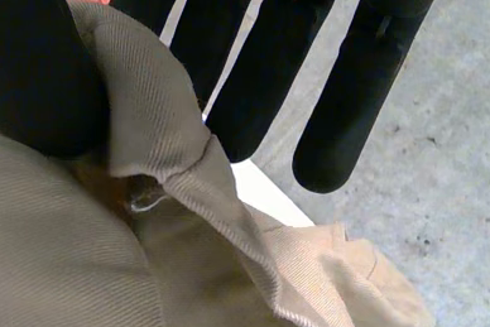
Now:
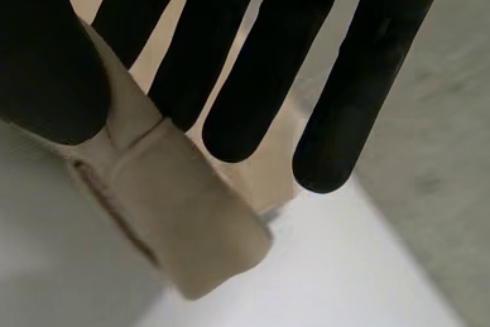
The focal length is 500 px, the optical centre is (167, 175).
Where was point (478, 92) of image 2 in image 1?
[454, 142]
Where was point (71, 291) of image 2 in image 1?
out of view
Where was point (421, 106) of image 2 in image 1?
[397, 163]
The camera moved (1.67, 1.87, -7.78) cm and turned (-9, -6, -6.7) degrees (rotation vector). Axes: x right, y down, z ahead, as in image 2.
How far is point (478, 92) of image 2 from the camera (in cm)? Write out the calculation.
In image 1: (454, 142)
Lens distortion: small
With the camera's turn undone = (454, 142) rotated by (9, 6, 6.7) degrees = (542, 97)
Shift in x = 542 - 478 = 64 px
Pixels from centre = 542 - 167 = 375 px
Depth = (focal length · move right - pixels from centre · move ahead) / shift = (500 · 1.67 - 375 · (-7.78)) / 64 = (835 - (-2917.5)) / 64 = 3752.5 / 64 = 58.6 cm
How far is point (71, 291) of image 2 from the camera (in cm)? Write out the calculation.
In image 1: out of view, so can't triangulate
Depth ≈ 25.4 cm
